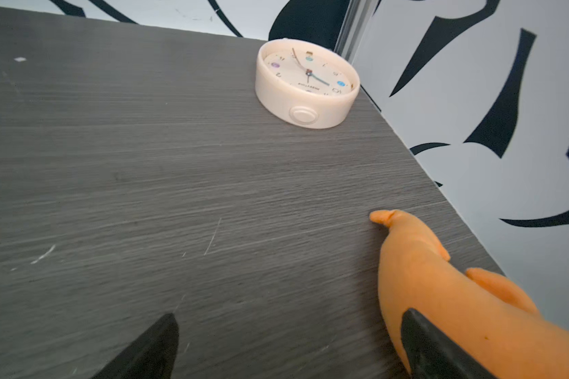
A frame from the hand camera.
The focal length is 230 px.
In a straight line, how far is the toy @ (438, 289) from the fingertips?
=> Approximately 70 mm.
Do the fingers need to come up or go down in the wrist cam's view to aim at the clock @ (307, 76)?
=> Up, as the camera sees it.
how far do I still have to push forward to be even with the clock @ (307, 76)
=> 230 mm ahead.
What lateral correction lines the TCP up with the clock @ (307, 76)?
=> Looks like 8 mm to the right.
